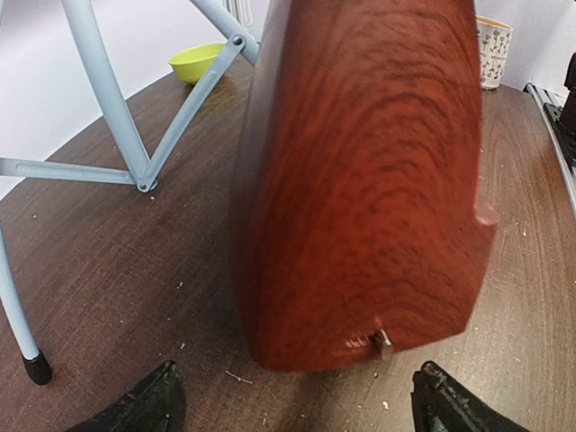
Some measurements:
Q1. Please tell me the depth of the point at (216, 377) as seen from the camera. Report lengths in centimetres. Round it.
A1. 16 centimetres

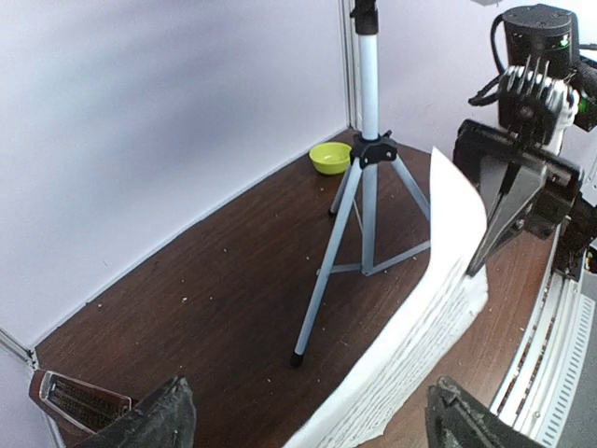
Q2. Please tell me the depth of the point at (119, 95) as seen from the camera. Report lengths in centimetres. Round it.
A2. 49 centimetres

